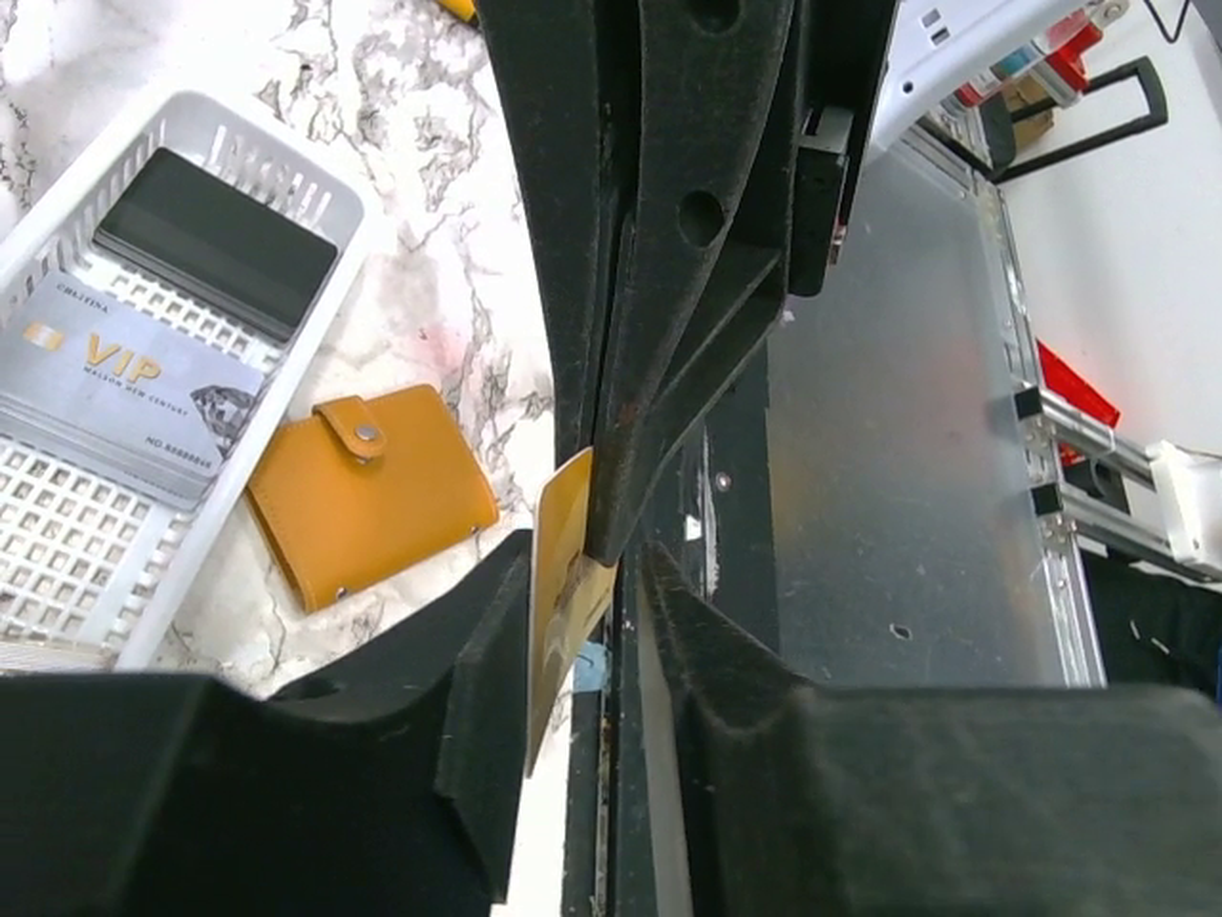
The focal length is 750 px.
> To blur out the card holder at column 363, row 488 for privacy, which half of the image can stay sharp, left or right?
right
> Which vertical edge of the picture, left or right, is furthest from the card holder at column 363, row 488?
right
